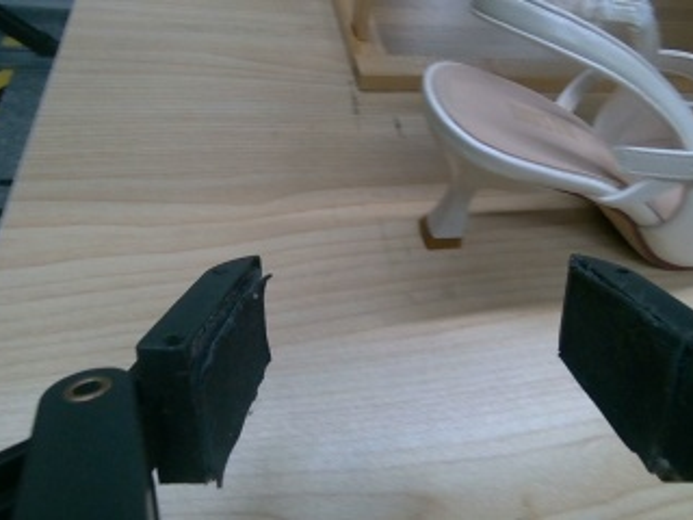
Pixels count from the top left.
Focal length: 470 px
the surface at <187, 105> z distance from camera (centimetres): 23.4
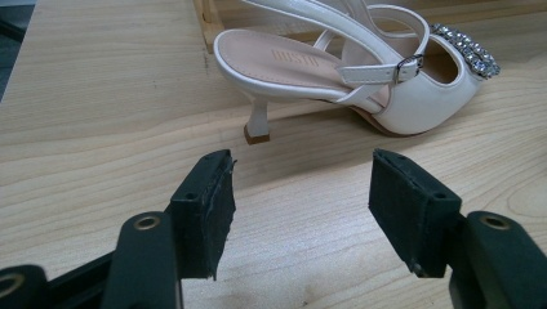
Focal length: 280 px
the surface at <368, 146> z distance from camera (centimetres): 19.9
